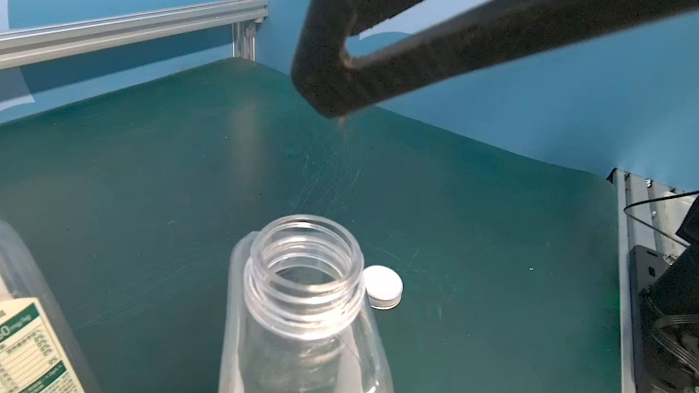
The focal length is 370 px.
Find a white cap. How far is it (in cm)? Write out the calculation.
Location: (382, 279)
Endpoints: (380, 265), (389, 308)
Span in pixels = sqrt((389 - 380)^2 + (308 - 265)^2) = 44 px
True span ≈ 3.7 cm
Depth = focal length * true span / span in pixels = 370 * 3.7 / 44 = 31.1 cm
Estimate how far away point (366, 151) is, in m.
0.498
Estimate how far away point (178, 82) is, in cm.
59.2
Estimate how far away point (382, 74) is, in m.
0.081
